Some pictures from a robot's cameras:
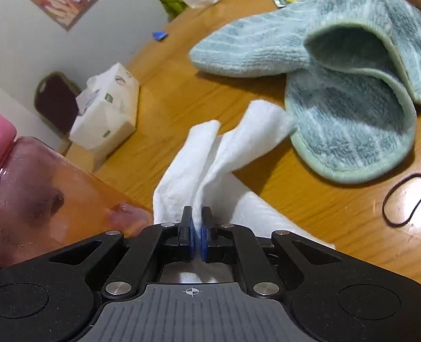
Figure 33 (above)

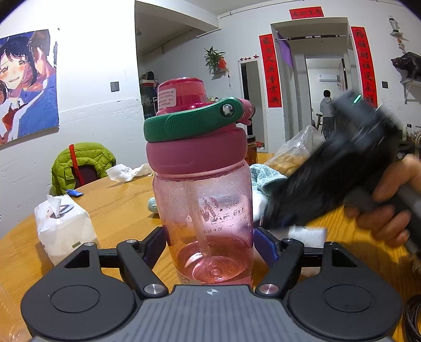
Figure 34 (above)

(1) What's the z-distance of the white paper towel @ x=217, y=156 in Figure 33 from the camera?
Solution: Approximately 14.3 centimeters
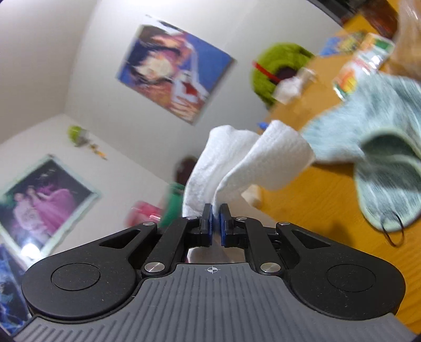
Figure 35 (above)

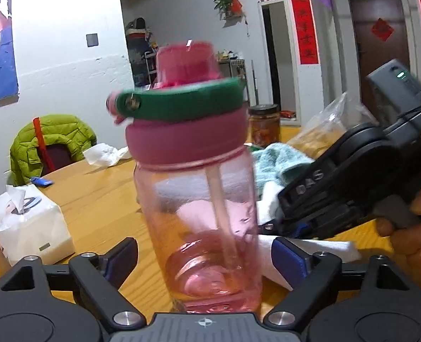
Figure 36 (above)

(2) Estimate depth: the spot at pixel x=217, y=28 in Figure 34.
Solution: Approximately 245.2 centimeters
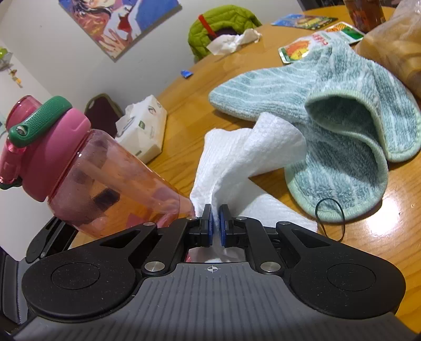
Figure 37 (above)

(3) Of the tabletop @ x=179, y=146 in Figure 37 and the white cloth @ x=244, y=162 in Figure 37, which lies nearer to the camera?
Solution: The white cloth
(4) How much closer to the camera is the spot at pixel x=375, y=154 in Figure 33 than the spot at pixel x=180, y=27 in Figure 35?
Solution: 124.0 centimeters
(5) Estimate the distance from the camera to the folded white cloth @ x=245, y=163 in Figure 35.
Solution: Approximately 13.0 centimeters
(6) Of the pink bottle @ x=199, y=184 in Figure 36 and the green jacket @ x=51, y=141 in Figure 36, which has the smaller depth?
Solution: The pink bottle
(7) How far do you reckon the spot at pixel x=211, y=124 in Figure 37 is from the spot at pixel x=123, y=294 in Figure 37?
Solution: Approximately 27.1 centimeters
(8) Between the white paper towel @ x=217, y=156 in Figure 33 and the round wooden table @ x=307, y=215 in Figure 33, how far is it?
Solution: Approximately 6.1 centimeters
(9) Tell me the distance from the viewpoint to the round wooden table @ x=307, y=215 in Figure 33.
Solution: Approximately 12.7 centimeters
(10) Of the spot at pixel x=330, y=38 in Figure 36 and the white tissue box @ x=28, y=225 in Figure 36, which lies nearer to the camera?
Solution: The white tissue box @ x=28, y=225 in Figure 36
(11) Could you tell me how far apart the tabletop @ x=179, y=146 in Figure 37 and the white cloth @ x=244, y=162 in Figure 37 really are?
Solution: Approximately 20.2 centimeters
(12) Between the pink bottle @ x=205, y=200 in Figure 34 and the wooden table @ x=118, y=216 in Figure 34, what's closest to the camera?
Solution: The pink bottle
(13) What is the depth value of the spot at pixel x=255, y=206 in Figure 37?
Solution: Approximately 13.4 centimeters
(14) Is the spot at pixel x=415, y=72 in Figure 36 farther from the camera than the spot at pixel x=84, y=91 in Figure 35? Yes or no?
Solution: Yes
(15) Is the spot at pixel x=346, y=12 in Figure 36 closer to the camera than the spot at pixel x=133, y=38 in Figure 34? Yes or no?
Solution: No
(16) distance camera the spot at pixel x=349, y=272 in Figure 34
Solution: Approximately 6.0 centimeters
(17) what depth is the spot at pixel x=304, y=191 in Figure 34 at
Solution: Approximately 14.6 centimeters
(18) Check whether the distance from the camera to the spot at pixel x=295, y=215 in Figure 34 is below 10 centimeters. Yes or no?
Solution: No
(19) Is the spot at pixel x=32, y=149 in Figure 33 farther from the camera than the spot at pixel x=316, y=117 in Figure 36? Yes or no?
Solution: No
